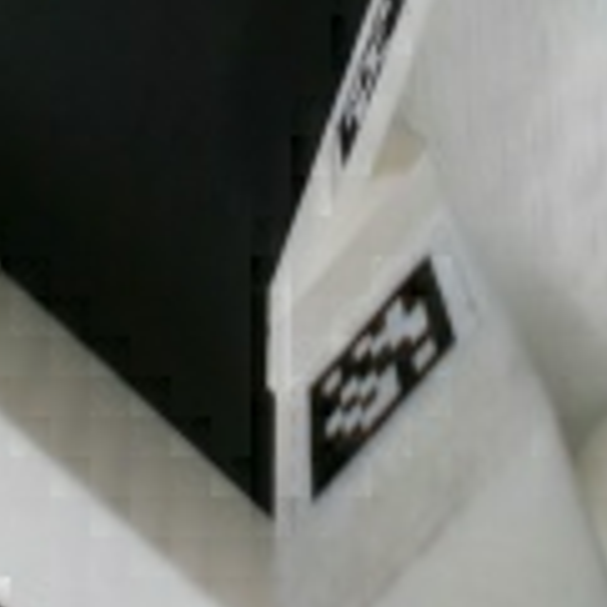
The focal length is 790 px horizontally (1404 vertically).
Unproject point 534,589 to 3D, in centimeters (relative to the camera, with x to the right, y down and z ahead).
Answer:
(2.1, 1.5, 7.3)

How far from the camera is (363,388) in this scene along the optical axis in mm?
98

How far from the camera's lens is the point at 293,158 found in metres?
0.160

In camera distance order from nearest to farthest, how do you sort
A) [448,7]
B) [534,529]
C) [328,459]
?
[534,529] → [328,459] → [448,7]

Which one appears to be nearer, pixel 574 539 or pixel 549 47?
pixel 574 539

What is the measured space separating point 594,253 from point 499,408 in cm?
9.8

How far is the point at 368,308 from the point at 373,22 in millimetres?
48

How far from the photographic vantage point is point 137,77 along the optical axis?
0.156 metres

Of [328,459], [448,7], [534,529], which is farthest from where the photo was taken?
[448,7]

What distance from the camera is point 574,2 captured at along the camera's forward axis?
155 mm

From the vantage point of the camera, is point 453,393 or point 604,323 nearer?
point 453,393

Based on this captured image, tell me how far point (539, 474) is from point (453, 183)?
92 millimetres

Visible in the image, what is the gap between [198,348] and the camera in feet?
0.548

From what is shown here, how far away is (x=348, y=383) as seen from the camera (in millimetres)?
101

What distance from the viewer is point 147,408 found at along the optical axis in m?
0.168

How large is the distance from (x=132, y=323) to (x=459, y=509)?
0.106 metres

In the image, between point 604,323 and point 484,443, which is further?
point 604,323

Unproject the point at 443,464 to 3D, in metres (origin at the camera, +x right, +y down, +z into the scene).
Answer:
(0.014, 0.009, 0.077)

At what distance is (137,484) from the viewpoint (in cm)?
15.1

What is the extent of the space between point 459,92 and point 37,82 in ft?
0.273

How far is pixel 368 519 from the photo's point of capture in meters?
0.082

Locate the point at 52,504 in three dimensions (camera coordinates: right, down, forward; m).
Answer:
(-0.044, 0.020, 0.139)

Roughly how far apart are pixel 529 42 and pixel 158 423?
8.7 centimetres
